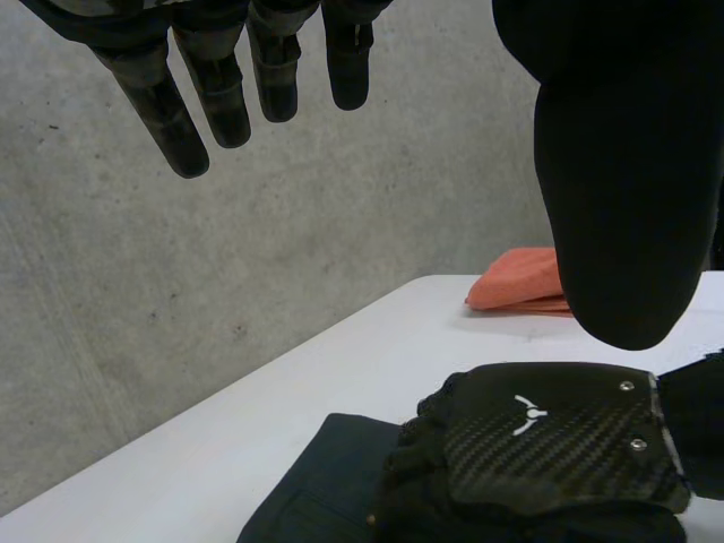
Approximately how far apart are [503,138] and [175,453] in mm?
1112

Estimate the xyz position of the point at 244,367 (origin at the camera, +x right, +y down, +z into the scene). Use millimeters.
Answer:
(-195, 152, 732)

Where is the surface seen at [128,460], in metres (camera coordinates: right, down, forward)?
(-0.302, 0.239, 0.566)

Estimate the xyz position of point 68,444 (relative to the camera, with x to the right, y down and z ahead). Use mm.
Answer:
(-383, 219, 571)

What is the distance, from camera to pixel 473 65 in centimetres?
114.1

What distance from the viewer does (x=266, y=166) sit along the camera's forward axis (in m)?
0.757

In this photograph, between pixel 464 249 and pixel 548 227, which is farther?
pixel 548 227

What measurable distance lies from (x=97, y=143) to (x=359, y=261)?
48.6 centimetres

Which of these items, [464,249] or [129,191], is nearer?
[129,191]

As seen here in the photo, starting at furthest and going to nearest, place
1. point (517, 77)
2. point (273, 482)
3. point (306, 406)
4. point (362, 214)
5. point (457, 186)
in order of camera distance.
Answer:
point (517, 77)
point (457, 186)
point (362, 214)
point (306, 406)
point (273, 482)

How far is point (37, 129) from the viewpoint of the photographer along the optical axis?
0.550m

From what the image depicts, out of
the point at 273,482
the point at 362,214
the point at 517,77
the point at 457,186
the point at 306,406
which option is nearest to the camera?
the point at 273,482

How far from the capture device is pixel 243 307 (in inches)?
28.78

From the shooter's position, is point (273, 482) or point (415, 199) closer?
point (273, 482)

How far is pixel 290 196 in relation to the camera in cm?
78.9

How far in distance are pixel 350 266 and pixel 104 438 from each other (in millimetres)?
492

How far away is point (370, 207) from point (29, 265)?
57.8cm

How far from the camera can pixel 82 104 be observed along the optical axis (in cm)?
58.0

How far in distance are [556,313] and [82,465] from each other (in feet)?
2.196

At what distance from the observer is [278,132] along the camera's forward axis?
0.774 metres

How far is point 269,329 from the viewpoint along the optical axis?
762 millimetres

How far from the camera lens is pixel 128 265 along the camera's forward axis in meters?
0.618

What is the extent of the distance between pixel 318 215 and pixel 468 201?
1.545 feet
